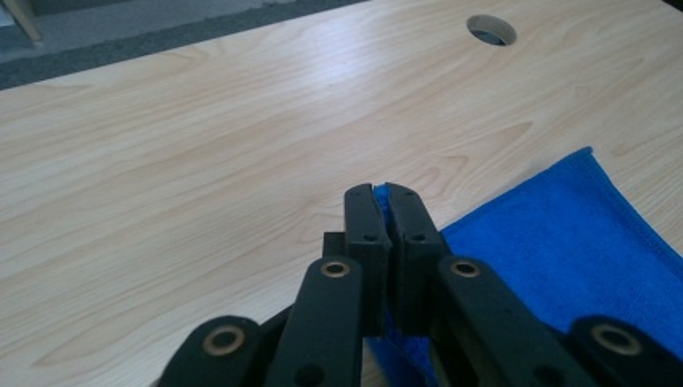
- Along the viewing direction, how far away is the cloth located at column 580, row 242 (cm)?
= 21.1
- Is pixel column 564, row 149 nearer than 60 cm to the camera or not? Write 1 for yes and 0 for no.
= 1
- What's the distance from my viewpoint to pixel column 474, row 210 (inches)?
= 8.6
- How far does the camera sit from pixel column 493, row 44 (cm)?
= 32.1
